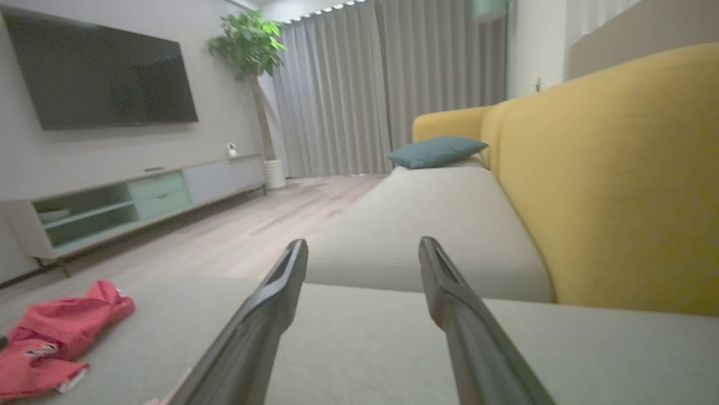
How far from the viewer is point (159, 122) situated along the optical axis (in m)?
2.39

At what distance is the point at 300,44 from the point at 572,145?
4.11m

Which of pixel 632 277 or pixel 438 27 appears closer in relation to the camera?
pixel 632 277

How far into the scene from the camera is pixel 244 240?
6.122 ft

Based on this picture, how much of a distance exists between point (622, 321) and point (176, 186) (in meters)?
2.71

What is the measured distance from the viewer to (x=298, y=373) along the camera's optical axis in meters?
0.28

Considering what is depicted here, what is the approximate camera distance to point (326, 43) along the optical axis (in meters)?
3.57

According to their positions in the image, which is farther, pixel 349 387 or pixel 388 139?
pixel 388 139

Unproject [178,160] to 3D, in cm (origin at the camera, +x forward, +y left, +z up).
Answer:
(264.2, 175.3, 62.8)

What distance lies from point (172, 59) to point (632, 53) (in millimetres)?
3226

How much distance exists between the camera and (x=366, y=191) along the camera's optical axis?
9.468ft

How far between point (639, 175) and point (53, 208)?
267.1cm

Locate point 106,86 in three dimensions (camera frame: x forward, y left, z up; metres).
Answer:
(1.992, 1.906, 1.040)

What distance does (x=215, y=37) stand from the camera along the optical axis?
296.3 centimetres

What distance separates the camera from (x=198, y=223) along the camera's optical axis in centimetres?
246.0

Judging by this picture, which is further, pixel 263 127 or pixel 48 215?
pixel 263 127

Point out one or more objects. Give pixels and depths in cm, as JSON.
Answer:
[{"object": "TV cabinet", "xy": [112, 208], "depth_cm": 190.7}]

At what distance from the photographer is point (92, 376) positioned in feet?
1.03
